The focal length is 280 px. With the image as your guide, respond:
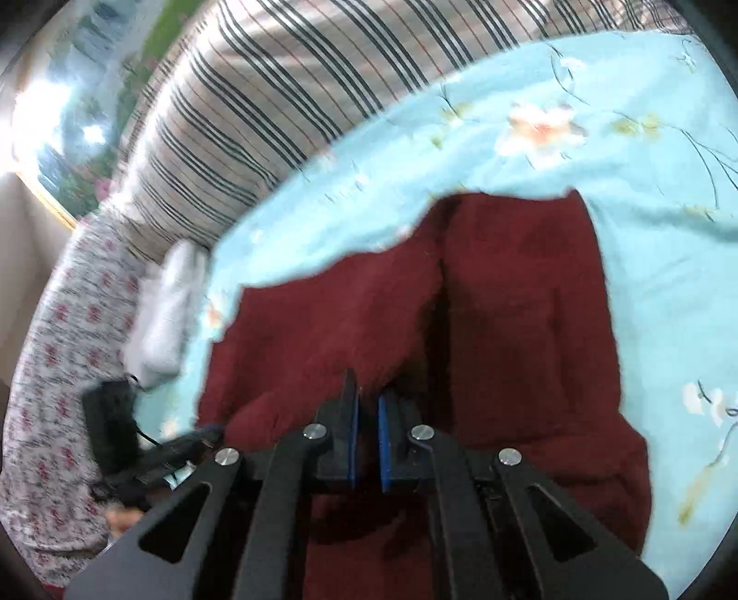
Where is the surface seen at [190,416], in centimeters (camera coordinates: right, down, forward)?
(-28.1, 17.8, 36.7)

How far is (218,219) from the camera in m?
0.53

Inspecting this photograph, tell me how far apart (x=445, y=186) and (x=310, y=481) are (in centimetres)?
27.2

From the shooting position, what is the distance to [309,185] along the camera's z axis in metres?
0.41

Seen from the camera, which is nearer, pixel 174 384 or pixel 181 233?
pixel 174 384

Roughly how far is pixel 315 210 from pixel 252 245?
165mm

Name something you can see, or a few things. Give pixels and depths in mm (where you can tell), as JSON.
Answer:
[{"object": "red-patterned cloth", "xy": [55, 369]}, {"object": "striped plaid quilt", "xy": [258, 92], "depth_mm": 319}]

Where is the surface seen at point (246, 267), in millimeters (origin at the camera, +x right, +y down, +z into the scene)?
(-206, -66, 461)

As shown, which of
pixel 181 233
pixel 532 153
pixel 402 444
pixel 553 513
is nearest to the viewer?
pixel 553 513

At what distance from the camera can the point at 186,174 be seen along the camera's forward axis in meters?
0.43

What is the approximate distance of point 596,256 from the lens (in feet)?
0.40

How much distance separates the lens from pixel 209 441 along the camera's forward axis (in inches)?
7.82

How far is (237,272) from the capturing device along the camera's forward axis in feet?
1.56

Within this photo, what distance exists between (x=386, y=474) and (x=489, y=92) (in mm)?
381

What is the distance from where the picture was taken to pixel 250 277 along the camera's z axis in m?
0.44

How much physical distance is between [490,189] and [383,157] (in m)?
0.17

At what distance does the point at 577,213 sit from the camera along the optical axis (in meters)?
0.14

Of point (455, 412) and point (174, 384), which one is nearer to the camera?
point (455, 412)
